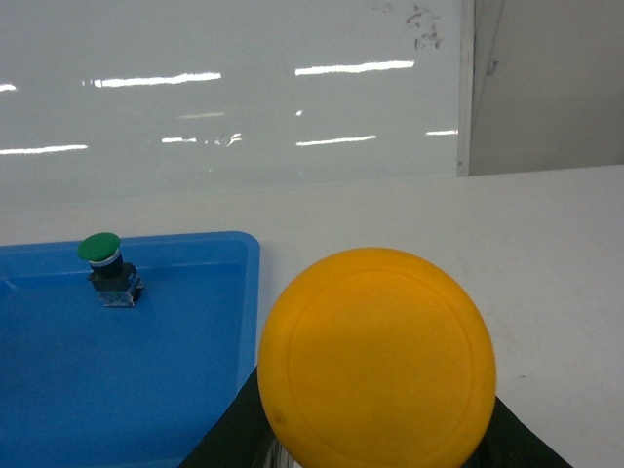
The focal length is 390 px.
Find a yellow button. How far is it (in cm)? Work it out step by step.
Pixel: (377, 356)
Edges: (258, 357), (494, 357)
Size in pixels = 494 - 258 = 236 px
Actual size ≈ 4.0 cm
Depth = focal length · actual size / size in pixels = 390 · 4.0 / 236 = 6.6 cm
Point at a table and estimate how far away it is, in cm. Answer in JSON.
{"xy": [546, 245], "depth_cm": 48.4}
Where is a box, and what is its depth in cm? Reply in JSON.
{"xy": [58, 391], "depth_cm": 34.1}
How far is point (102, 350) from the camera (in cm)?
37.0
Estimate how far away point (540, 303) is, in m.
0.41
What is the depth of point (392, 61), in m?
0.57
